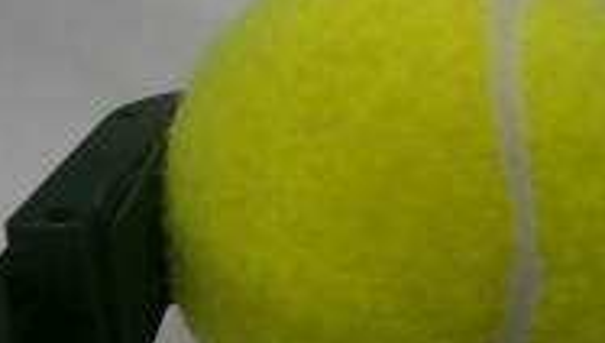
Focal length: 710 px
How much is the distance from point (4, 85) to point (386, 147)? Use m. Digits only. 0.167
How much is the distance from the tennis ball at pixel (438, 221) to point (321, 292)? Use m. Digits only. 0.011
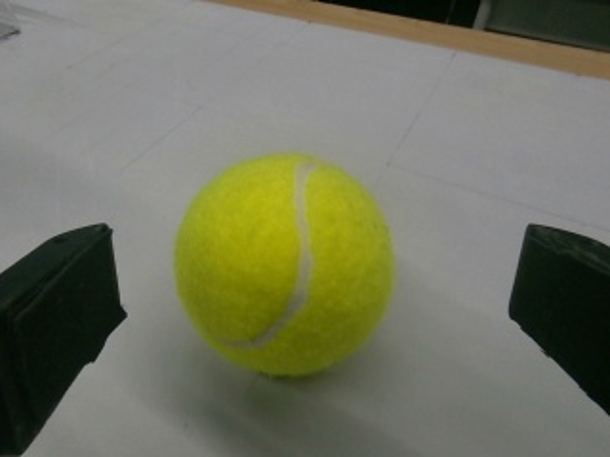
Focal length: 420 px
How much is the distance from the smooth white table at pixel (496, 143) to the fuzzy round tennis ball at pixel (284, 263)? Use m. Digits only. 0.181
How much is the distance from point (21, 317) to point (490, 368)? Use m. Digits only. 0.141
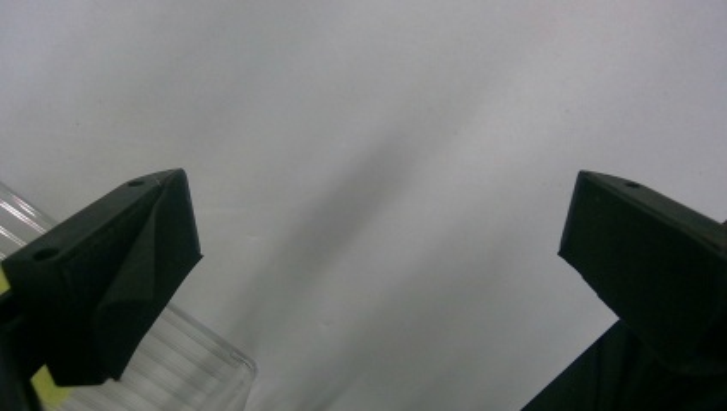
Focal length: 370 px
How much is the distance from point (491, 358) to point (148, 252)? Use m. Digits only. 0.177
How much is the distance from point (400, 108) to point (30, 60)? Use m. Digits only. 0.153
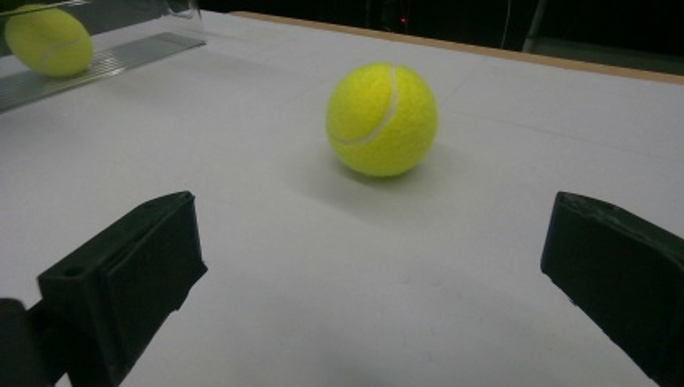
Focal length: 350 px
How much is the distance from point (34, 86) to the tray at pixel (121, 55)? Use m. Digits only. 0.085
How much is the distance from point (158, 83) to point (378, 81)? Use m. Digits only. 0.272
